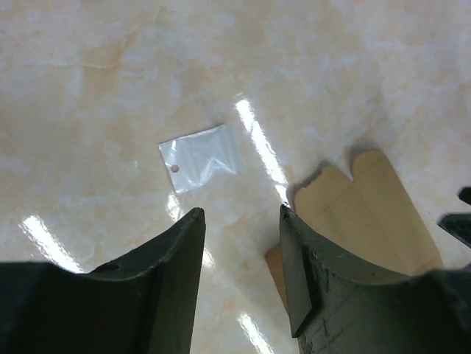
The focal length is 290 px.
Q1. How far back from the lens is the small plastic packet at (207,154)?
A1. 29.0 centimetres

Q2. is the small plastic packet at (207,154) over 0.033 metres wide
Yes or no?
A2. yes

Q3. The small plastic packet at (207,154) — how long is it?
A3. 7.3 centimetres

